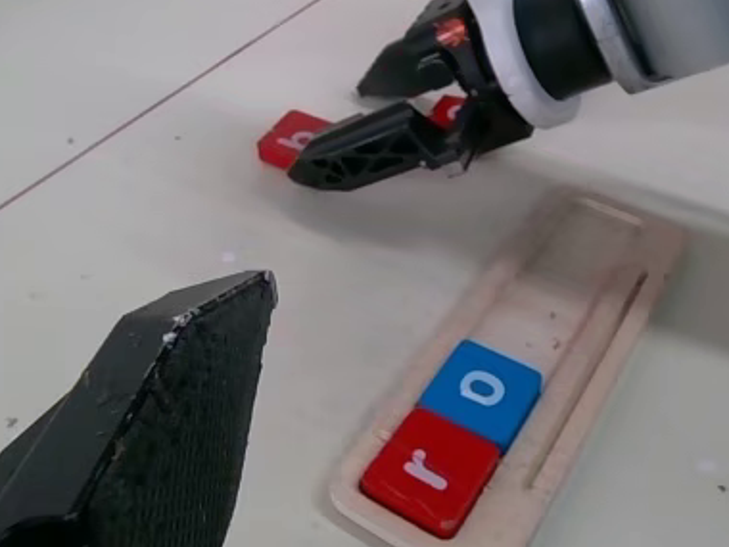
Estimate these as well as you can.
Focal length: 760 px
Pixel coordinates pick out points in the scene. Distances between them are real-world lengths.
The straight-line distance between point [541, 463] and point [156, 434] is 173 millimetres.
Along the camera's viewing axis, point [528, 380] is 238 millimetres out.
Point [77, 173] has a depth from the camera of 322 millimetres.
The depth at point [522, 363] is 243 millimetres.
